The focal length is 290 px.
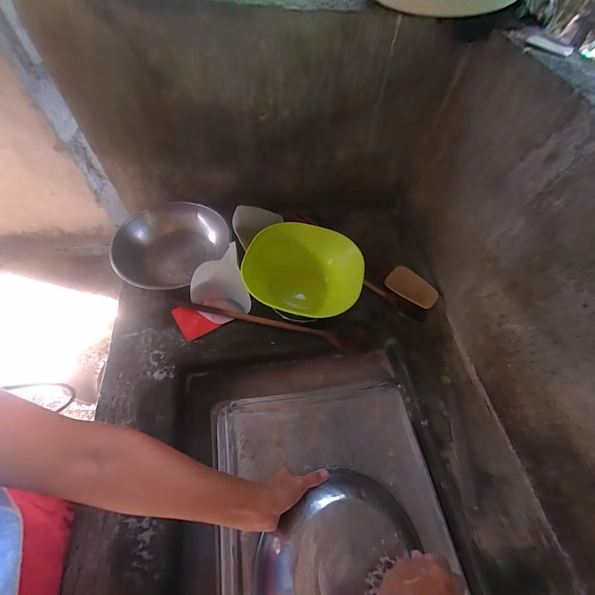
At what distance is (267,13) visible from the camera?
40.2cm

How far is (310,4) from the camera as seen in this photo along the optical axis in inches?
18.75

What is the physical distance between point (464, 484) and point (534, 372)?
211mm

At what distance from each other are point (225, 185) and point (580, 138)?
63.0 centimetres

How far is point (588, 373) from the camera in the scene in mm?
371

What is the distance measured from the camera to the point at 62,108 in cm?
120.7

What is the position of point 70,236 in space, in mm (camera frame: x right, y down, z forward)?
(-1304, -353, 1649)

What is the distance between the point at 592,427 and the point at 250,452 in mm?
486

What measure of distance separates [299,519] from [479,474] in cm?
30.5

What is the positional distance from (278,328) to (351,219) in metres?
0.39

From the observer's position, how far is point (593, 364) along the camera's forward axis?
1.196 feet

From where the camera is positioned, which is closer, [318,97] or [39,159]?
[318,97]

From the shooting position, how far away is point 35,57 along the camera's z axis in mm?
1098

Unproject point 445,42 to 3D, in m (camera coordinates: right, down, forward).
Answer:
(0.253, -0.438, 0.492)

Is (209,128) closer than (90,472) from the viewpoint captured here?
No

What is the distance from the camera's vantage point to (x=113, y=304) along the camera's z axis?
1.55 metres

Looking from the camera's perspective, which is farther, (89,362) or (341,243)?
(89,362)

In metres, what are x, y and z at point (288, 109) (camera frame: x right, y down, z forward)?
(-0.017, -0.370, 0.564)

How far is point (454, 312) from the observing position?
607 millimetres

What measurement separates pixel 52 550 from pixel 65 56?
28.21 inches

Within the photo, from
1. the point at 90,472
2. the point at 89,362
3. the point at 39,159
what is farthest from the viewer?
the point at 39,159

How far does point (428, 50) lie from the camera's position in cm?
50.6

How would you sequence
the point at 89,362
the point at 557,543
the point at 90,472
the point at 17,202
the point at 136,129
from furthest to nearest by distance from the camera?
the point at 17,202 > the point at 89,362 > the point at 136,129 > the point at 557,543 > the point at 90,472
